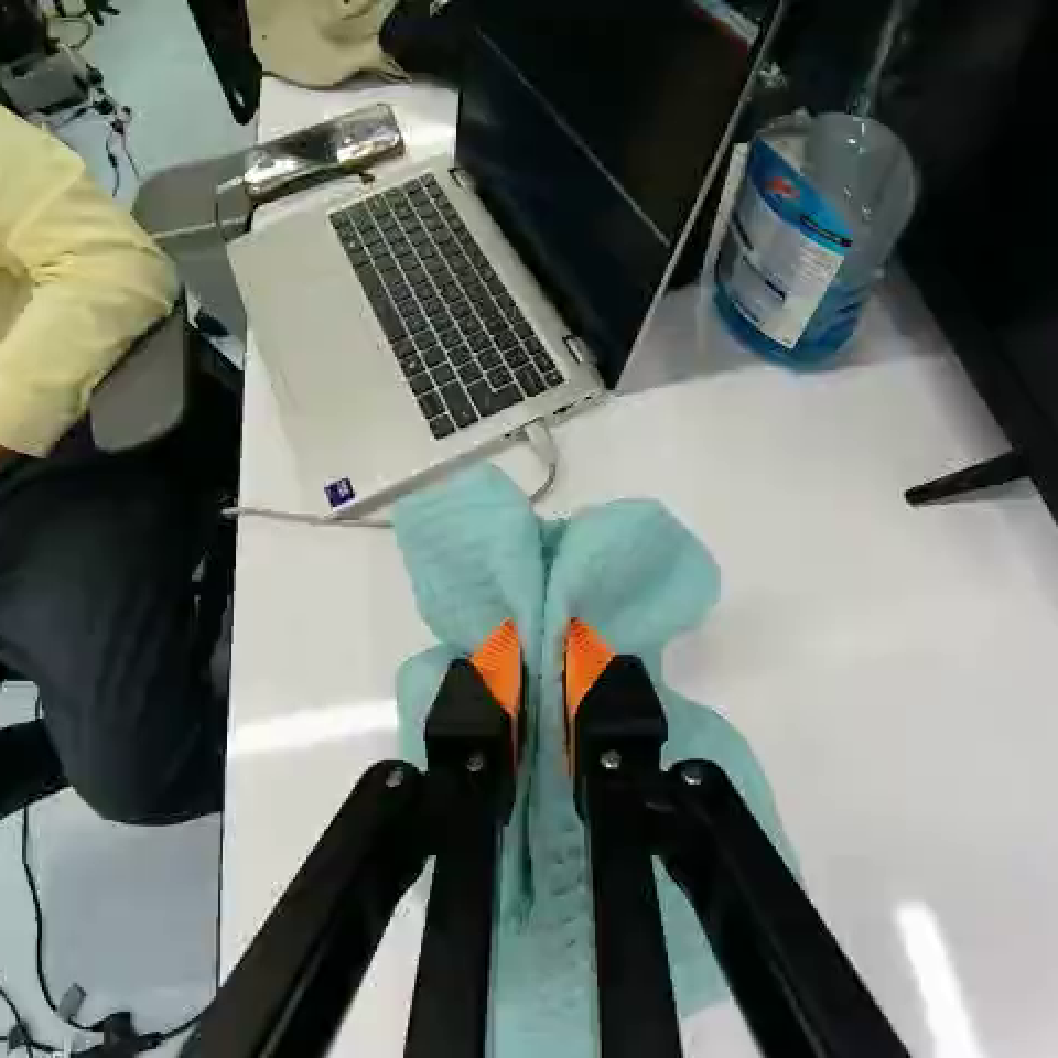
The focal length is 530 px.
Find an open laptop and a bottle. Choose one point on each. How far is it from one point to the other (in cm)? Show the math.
Open laptop: at (303, 331), depth ~ 42.4 cm
Bottle: at (810, 239), depth ~ 30.3 cm
Difference across the image ~ 34.7 cm
Depth difference = 42.4 - 30.3 = 12.1 cm
Total distance = sqrt(difference across the image**2 + depth difference**2) = sqrt(34.7**2 + 12.1**2) = 36.7 cm
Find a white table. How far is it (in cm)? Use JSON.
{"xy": [893, 728], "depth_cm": 28.5}
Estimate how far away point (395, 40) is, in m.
0.540
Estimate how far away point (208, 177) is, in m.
1.229
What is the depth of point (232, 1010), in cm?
8.0
